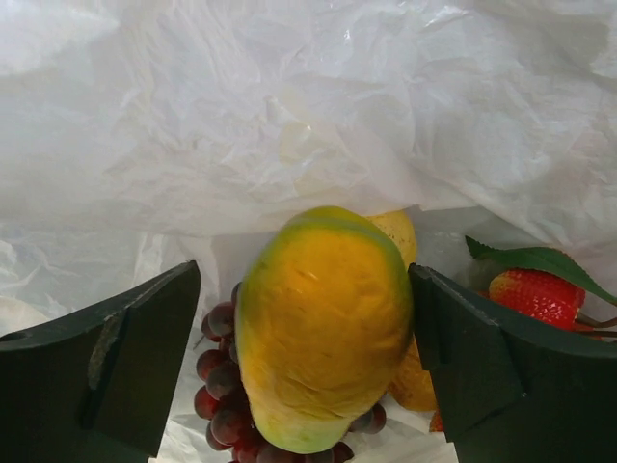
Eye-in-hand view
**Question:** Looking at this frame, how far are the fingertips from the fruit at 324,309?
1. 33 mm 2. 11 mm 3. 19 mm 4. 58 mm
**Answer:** 1

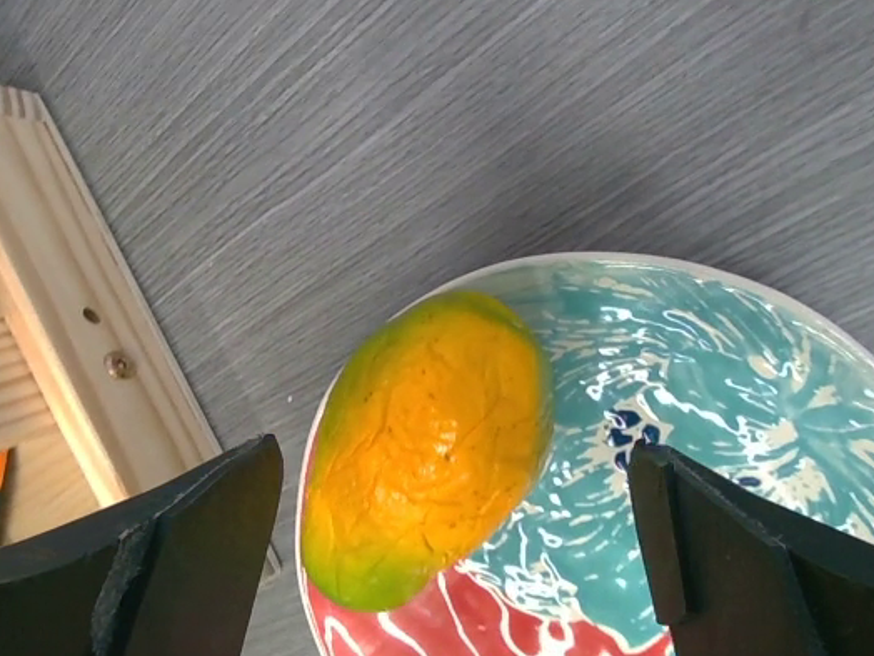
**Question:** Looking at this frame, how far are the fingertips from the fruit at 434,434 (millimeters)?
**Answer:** 10 mm

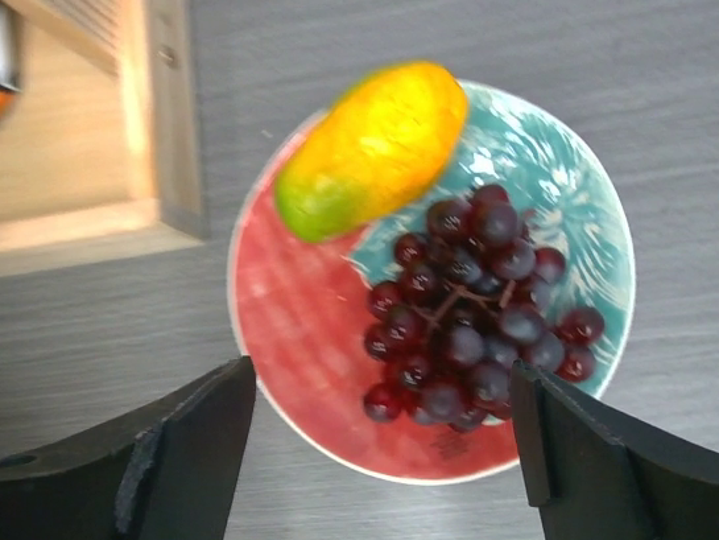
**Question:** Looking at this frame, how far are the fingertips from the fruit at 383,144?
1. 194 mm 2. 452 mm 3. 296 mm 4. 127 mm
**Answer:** 4

